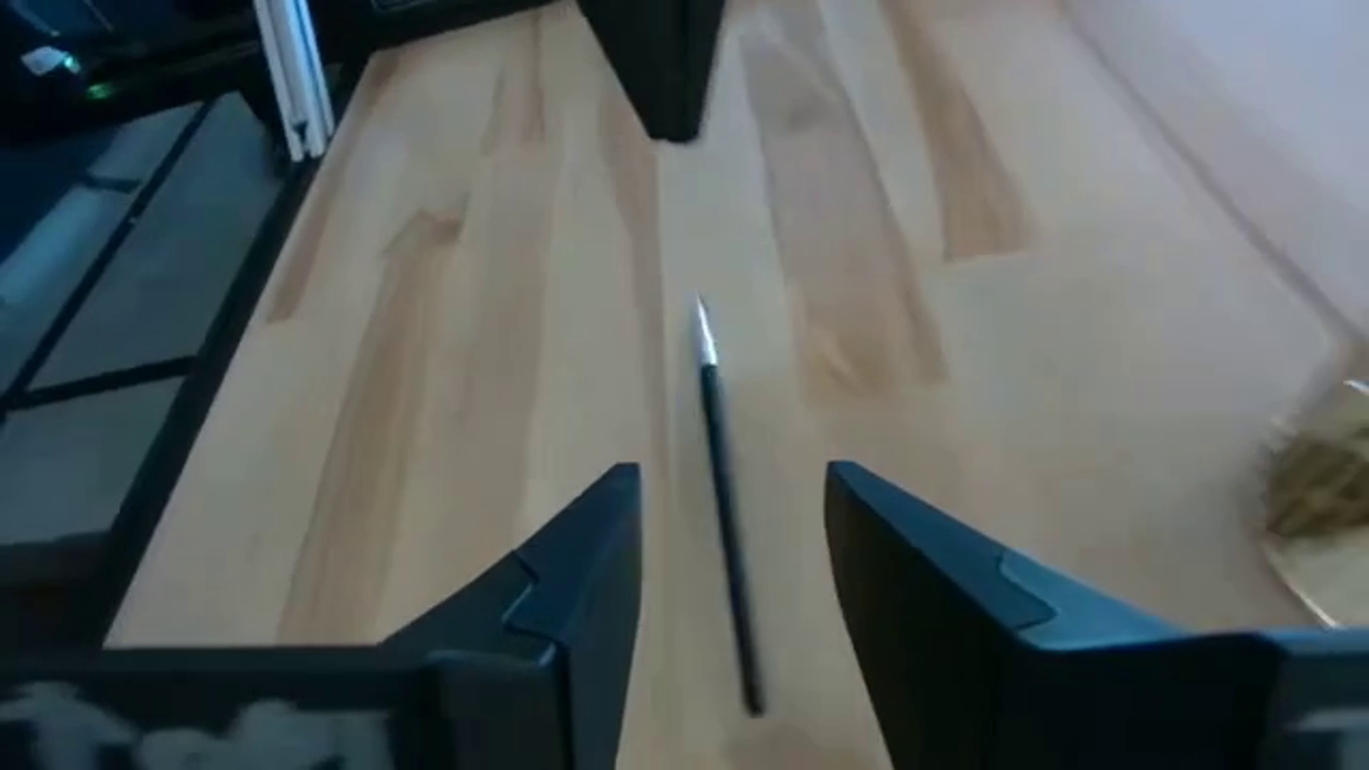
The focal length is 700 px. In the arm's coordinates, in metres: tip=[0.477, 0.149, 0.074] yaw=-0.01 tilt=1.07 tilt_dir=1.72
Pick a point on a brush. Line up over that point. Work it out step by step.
Brush: at (724, 482)
Where the gripper would land: (817, 655)
Error right in the picture ≈ -0.021 m
Error up in the picture ≈ 0.051 m
Picture right, in the arm's axes = (cos(yaw), sin(yaw)) = (cos(-0.01), sin(-0.01)) = (1.000, -0.010)
Picture up, in the arm's axes = (-sin(yaw), cos(yaw)) = (0.010, 1.000)
Move = error right · picture right + error up · picture up = -0.021 · (1.000, -0.010) + 0.051 · (0.010, 1.000) = (-0.020, 0.051) m
Target = tip + move = (0.477, 0.149) + (-0.020, 0.051) = (0.457, 0.200) m
Distance to move = √((-0.020)² + 0.051²) = 0.055 m
Already lined up (within 0.02 m)? 0.055 ≥ 0.02, so no
